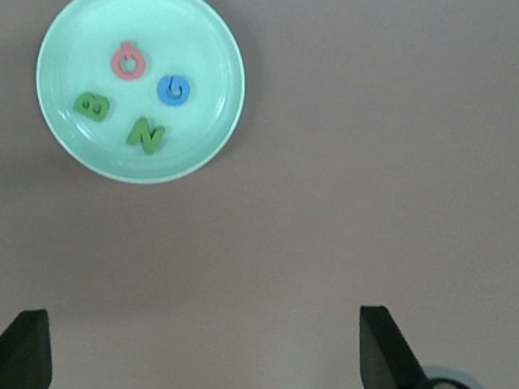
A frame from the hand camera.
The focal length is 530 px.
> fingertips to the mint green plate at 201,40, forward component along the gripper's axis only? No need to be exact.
Roughly 37 centimeters ahead of the tips.
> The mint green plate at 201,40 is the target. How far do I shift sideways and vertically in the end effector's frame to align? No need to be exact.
It's 2 centimeters to the left and 10 centimeters up in the gripper's frame.
